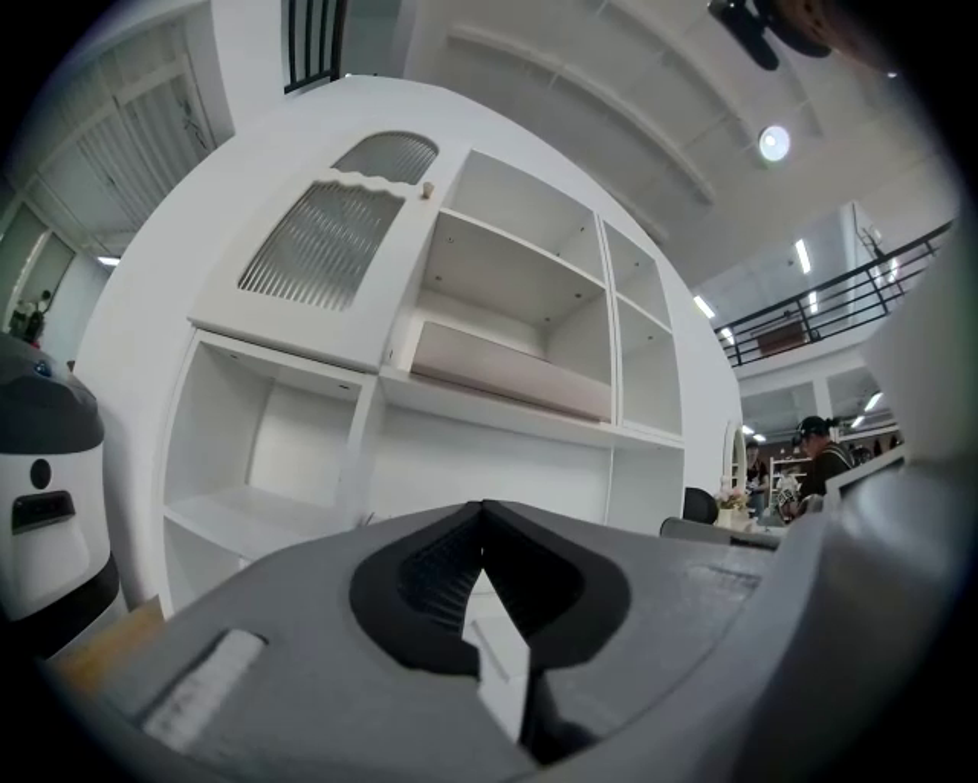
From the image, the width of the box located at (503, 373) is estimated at 6.5 cm.
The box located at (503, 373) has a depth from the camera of 29.8 cm.
